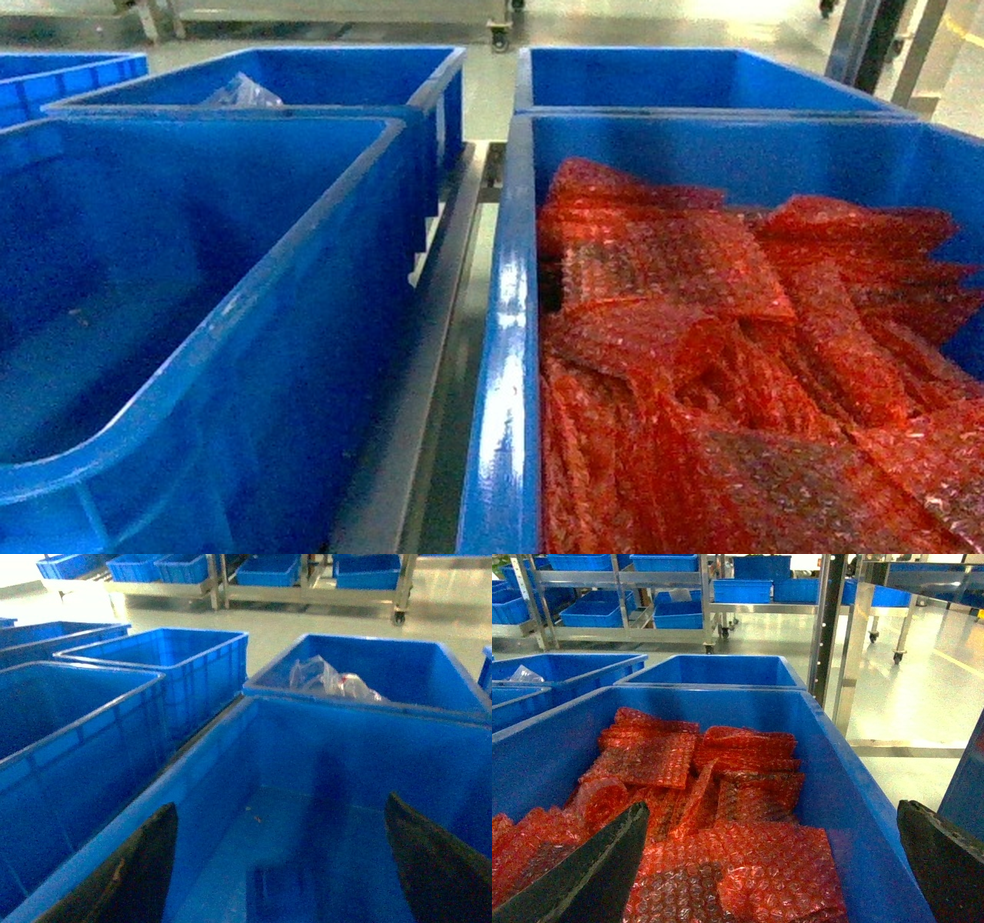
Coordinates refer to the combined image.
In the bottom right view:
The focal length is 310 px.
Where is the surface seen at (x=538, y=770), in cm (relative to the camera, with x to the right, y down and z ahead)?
(-22.7, 2.9, 34.2)

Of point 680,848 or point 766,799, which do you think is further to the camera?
point 766,799

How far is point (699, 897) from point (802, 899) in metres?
0.071

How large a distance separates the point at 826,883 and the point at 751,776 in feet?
0.678

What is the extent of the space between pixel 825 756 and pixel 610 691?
371 mm

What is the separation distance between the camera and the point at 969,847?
0.252 ft

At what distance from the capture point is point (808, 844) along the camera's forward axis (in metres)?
0.268

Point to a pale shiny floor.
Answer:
[922,692]

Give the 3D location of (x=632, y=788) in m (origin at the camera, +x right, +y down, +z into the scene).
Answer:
(-0.130, 0.051, 0.361)

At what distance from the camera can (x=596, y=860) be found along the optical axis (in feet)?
0.232

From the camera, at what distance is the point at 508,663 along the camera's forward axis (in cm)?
82.4

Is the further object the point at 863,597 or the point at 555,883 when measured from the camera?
the point at 863,597

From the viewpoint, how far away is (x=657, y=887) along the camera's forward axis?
0.223m

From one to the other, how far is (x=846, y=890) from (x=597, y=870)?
0.666ft

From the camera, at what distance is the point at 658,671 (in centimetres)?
75.8

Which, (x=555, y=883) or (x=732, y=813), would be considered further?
(x=732, y=813)

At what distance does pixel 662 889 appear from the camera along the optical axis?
0.222 metres

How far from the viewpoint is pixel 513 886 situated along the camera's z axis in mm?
211
